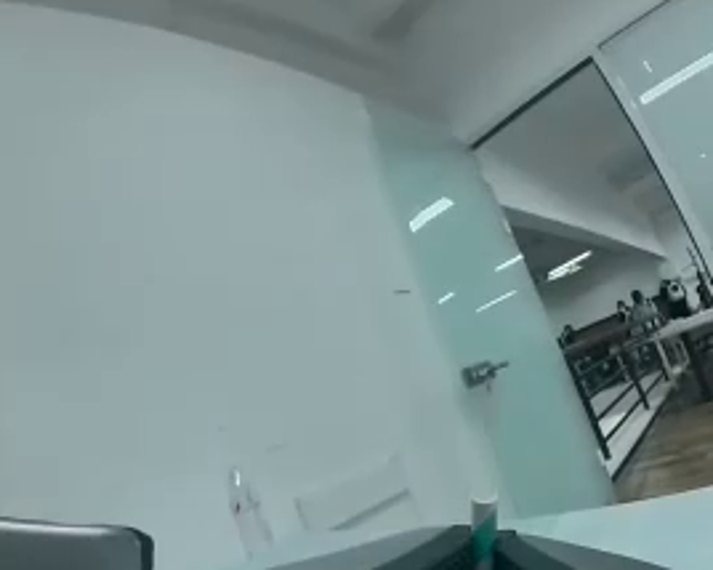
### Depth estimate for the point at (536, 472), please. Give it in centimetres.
142.0 cm.

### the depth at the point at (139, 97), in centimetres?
125.4 cm.

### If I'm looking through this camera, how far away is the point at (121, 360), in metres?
0.927 m.

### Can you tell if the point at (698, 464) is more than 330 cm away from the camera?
No.

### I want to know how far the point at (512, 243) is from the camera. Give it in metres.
2.093 m.

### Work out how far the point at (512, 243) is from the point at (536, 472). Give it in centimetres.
122.6 cm.

